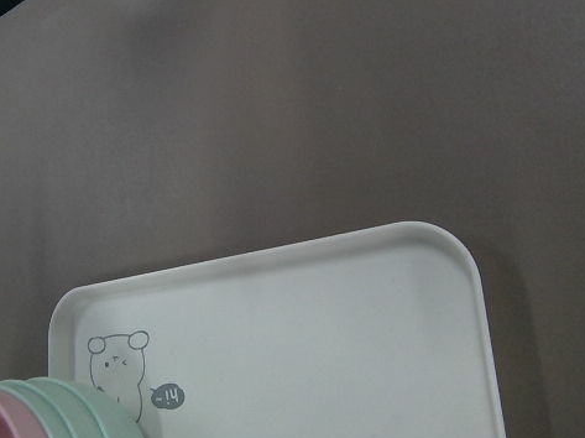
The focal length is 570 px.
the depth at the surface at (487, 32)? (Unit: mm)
297
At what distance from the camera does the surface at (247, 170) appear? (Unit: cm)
35.9
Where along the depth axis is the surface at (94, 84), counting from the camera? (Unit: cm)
44.7
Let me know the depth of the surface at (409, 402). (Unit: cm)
28.4
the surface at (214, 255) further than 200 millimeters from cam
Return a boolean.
True
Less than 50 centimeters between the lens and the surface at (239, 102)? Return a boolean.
True
